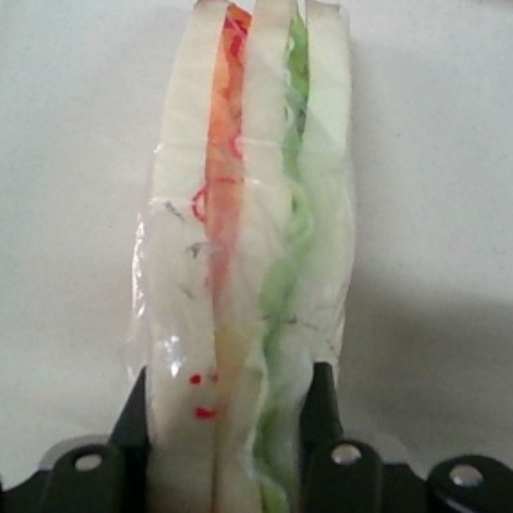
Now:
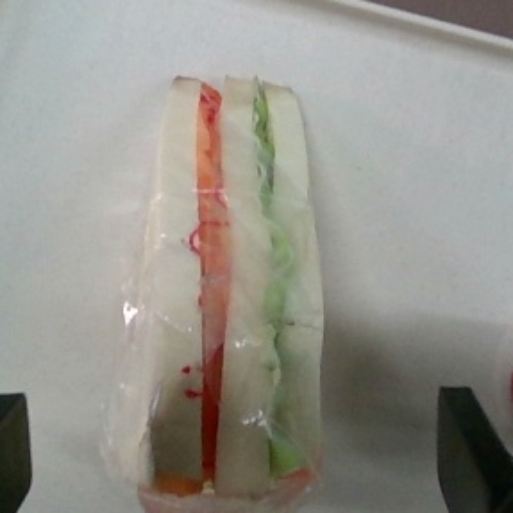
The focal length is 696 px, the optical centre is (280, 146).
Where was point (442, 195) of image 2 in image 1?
[490, 166]
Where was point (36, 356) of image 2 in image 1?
[42, 335]
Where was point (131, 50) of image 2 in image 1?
[144, 0]
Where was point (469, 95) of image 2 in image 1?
out of view
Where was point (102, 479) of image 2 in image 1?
hidden
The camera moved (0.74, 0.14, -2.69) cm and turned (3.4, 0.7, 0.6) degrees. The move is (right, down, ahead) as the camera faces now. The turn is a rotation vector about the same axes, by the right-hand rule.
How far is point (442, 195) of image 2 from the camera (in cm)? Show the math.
Same point in image 1: (490, 166)
Lens distortion: small
Corrected for the turn = (490, 166) rotated by (-3.4, -0.7, -0.6) degrees = (482, 205)
Disparity in x = 482 - 442 = 40 px
Pixels from centre = 482 - 280 = 202 px
Depth = (focal length * move right - pixels from centre * move ahead) / disparity = (696 * 0.74 - 202 * (-2.69)) / 40 = (515.04 - (-543.38)) / 40 = 1058.42 / 40 = 26.5 cm
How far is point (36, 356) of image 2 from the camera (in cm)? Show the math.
Same point in image 1: (42, 335)
Lens distortion: small
Corrected for the turn = (42, 335) rotated by (-3.4, -0.7, -0.6) degrees = (30, 384)
Disparity in y = 384 - 356 = 28 px
Pixels from centre = 384 - 146 = 238 px
Depth = (focal length * move down - pixels from centre * move ahead) / disparity = (696 * 0.14 - 238 * (-2.69)) / 28 = (97.44 - (-640.22)) / 28 = 737.66 / 28 = 26.3 cm
